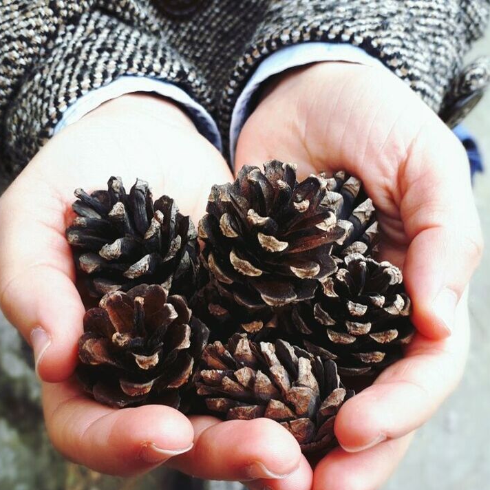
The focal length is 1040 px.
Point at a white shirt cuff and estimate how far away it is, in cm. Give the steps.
Location: (143, 87)
Edge pixels: (71, 103), (210, 114)
Size in the image = √((210 − 71)² + (114 − 103)²) = 139 px
True size ≈ 6.0 cm
Depth = focal length × true size / size in the image = 1040 × 6.0 / 139 = 44.9 cm
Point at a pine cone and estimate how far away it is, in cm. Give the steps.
Location: (274, 389)
Edge pixels: (202, 358), (337, 412)
Size in the image = √((337 − 202)² + (412 − 358)²) = 145 px
True size ≈ 5.2 cm
Depth = focal length × true size / size in the image = 1040 × 5.2 / 145 = 37.3 cm
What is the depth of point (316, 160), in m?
0.449
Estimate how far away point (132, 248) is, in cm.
39.3
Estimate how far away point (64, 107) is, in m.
0.437
